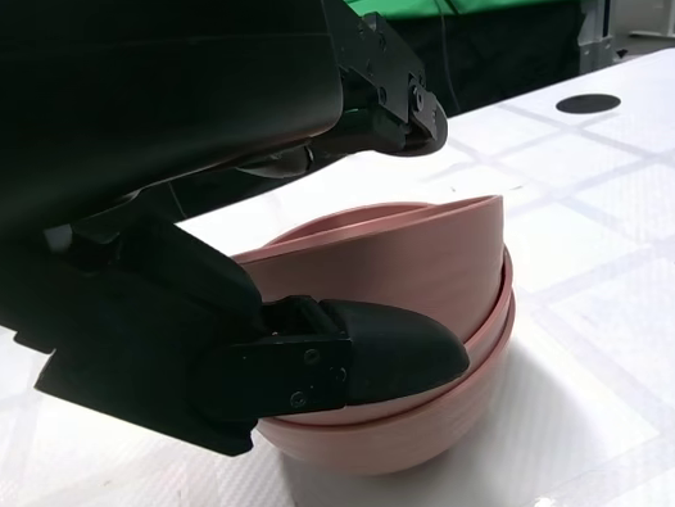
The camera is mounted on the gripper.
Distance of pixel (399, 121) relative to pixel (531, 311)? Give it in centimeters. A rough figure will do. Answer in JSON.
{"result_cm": 17}
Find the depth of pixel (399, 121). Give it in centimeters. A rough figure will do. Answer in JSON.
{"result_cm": 13}
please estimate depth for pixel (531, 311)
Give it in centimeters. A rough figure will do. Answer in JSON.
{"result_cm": 26}
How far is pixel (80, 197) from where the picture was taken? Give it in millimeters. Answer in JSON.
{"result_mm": 65}
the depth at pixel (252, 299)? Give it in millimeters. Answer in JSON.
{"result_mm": 103}
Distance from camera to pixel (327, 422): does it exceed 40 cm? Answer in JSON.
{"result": false}
